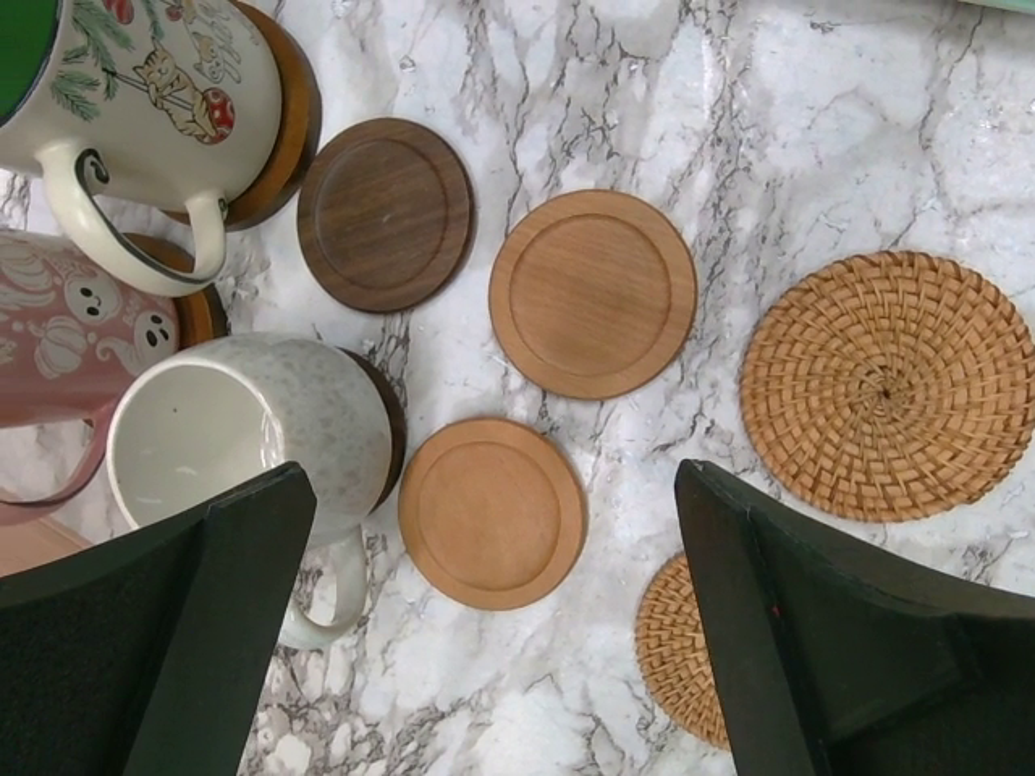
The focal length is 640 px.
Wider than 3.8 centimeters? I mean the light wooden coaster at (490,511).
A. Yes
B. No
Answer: A
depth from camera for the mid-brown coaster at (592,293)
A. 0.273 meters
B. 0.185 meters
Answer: A
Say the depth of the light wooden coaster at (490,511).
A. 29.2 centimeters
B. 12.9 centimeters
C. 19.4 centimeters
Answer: A
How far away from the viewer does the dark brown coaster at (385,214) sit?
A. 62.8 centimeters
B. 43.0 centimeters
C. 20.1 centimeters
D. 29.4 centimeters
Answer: D
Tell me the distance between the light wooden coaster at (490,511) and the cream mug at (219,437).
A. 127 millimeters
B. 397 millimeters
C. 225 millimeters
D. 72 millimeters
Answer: A
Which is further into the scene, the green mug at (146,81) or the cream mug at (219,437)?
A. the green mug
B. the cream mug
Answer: B
